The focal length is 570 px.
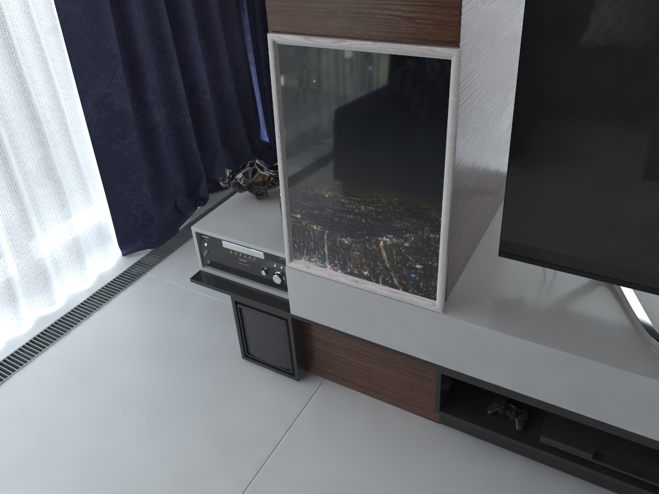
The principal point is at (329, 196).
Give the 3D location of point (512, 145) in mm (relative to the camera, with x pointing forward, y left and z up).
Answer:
(1418, -457, 128)

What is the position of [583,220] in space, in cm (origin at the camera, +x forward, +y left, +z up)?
(142, -63, -6)

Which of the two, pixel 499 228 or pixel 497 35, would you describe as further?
pixel 499 228

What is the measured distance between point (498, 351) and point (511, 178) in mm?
451

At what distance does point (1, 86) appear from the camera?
2.09 metres

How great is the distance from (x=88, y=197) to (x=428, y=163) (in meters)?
1.73

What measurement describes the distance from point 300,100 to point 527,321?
82 centimetres

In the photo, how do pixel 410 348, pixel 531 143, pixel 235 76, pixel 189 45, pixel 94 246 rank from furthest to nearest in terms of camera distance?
pixel 235 76
pixel 189 45
pixel 94 246
pixel 410 348
pixel 531 143

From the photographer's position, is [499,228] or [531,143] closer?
[531,143]

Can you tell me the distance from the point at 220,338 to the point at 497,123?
4.30 ft

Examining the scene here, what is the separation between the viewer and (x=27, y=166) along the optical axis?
2.25 m

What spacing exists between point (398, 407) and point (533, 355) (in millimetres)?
607

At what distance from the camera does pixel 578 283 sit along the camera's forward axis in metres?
1.60

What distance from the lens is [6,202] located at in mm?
2186

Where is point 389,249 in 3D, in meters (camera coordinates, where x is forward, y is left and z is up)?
(1.53, -0.16, -0.14)

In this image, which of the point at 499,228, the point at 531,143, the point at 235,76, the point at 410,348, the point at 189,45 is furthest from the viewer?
the point at 235,76

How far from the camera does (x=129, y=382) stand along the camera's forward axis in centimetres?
204

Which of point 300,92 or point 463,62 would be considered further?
point 300,92

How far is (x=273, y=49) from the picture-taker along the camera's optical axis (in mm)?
1438

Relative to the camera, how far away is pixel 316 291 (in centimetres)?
172

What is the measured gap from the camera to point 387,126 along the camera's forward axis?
4.52ft

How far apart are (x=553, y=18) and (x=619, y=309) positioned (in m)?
0.78

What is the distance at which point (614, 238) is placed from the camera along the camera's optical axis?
140 cm
